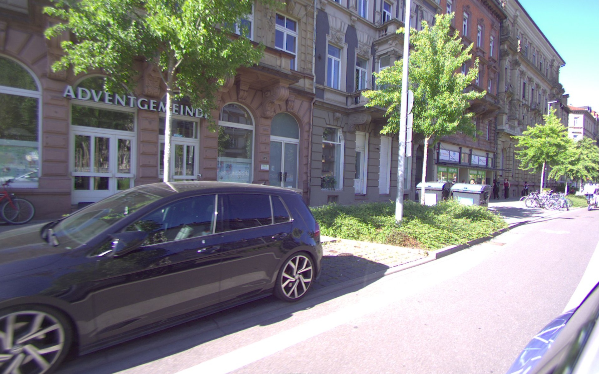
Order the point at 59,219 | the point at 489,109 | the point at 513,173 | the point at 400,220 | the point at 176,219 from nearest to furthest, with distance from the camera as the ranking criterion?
the point at 59,219 → the point at 176,219 → the point at 400,220 → the point at 489,109 → the point at 513,173

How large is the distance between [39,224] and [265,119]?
32.6ft

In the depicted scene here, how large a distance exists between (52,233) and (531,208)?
71.7 ft

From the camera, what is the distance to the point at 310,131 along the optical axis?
1408cm

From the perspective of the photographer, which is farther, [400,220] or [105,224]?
[400,220]

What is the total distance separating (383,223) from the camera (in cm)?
786

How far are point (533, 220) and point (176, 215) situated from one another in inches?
596

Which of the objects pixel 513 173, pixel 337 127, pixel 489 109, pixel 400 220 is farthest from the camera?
pixel 513 173

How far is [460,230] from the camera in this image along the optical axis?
26.4 ft

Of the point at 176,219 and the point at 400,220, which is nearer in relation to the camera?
the point at 176,219

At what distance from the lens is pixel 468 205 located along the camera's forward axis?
35.2 feet

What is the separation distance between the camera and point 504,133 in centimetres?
2972

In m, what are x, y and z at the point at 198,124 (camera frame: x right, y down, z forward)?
(-3.51, -2.05, 11.22)

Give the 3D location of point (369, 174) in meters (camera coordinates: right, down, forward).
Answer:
(4.11, -0.48, 17.21)

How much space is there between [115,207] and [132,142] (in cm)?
773

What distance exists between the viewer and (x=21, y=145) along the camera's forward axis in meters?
8.25

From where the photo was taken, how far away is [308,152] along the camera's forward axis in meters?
14.1

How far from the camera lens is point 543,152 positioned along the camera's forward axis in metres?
25.2

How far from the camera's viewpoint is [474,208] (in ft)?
32.9

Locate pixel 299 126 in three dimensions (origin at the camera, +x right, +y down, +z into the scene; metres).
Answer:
(0.18, -2.53, 14.22)

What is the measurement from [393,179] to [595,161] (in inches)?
1070

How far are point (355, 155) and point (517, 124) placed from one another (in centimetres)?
2475

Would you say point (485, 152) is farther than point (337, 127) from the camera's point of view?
Yes
